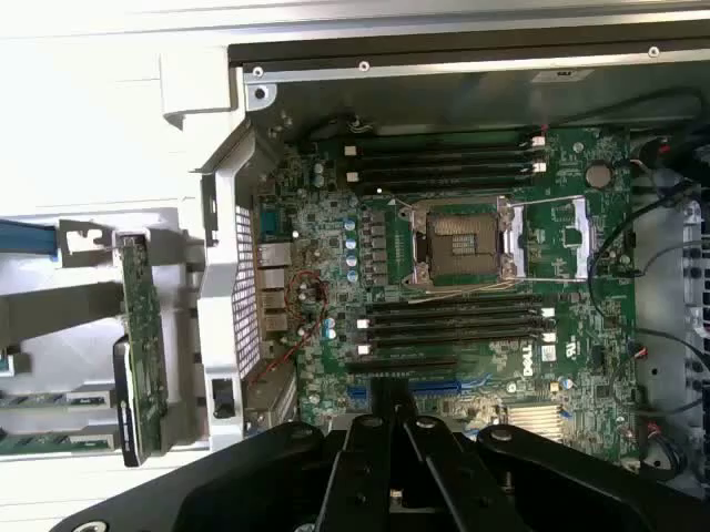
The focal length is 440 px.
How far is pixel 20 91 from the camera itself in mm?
368

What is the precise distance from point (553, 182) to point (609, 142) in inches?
2.21

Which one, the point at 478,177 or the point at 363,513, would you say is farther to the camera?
the point at 478,177

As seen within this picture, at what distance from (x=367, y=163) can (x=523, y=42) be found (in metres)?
0.16

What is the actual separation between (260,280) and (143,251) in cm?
8.9

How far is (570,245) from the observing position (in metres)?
0.36

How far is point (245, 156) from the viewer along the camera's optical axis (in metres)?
0.22

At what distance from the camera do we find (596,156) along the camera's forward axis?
0.36 meters

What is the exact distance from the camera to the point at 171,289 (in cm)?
37.4

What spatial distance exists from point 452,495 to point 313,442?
3.5 cm

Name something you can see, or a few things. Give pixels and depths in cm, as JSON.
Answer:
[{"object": "card", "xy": [142, 334], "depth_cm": 31.4}, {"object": "motherboard", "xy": [466, 278], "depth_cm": 36.0}]

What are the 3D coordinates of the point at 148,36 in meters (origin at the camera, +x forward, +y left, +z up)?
(0.366, 0.175, 0.199)

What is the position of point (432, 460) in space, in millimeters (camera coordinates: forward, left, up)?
(89, -16, -39)

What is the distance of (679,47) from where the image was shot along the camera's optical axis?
206 millimetres

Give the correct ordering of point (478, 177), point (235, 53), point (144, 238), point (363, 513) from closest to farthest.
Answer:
point (363, 513), point (235, 53), point (144, 238), point (478, 177)

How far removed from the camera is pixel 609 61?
20.6 cm

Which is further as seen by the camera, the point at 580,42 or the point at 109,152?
the point at 109,152

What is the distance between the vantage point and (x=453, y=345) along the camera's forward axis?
364mm
